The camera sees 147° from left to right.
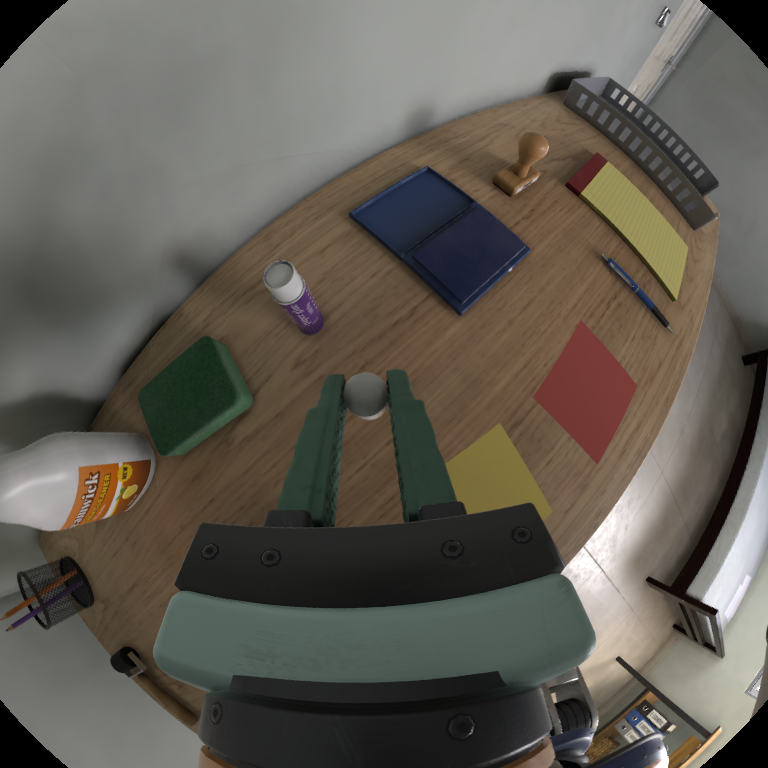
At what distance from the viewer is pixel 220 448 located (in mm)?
228

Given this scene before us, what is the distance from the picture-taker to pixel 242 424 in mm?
231

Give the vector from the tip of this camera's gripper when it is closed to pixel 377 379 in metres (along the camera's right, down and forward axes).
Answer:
(0.007, -0.003, -0.021)

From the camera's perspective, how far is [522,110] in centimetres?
29.5

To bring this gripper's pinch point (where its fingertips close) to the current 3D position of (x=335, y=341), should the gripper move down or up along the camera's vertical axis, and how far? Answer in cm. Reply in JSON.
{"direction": "up", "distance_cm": 3.5}

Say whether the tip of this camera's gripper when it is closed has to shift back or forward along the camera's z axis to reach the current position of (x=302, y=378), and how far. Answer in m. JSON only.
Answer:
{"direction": "forward", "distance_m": 0.069}

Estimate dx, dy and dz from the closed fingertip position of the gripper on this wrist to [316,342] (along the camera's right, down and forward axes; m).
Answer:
(-0.046, -0.035, 0.073)

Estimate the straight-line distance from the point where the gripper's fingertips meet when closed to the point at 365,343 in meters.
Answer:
0.080

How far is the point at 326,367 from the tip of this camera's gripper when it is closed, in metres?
0.080

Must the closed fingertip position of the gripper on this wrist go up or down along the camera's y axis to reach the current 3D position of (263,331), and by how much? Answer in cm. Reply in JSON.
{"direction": "up", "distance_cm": 4.6}

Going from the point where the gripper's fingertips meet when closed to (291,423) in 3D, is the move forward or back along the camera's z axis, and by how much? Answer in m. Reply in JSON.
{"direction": "forward", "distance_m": 0.064}

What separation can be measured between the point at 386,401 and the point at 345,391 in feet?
0.068

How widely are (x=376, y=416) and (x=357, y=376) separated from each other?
0.025m

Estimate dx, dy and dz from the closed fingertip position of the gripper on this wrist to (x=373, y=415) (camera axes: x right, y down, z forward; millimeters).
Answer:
(5, 15, -22)

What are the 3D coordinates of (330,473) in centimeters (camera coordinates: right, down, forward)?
(-1.8, 3.0, 9.5)

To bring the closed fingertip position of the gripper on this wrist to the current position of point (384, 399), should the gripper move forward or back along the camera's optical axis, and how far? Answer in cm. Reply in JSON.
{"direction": "back", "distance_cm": 2.2}

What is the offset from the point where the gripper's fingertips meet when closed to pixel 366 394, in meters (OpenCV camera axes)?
(0.001, 0.004, -0.022)

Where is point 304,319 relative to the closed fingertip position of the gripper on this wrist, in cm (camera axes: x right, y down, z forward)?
(-4.7, -4.7, 3.7)

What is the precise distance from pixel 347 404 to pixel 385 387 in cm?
2.0

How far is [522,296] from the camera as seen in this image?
0.814ft
